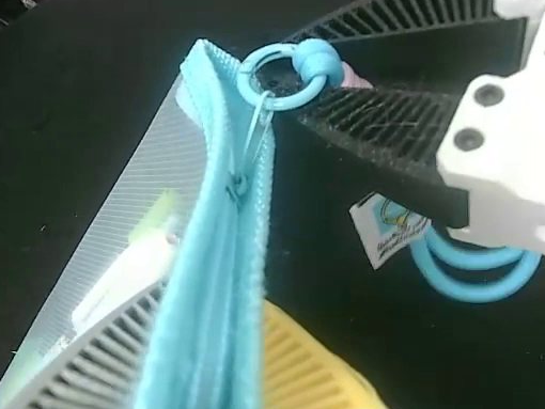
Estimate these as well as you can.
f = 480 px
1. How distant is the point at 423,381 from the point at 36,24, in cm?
About 38.7 cm, straight-line.
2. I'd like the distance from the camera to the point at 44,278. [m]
Close to 0.275 m.
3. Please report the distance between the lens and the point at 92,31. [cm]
It's about 37.7 cm away.
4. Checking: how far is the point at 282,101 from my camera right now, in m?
Close to 0.144 m.
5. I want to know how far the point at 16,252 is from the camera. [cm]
The depth is 28.6 cm.
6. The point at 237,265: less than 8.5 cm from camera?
No.
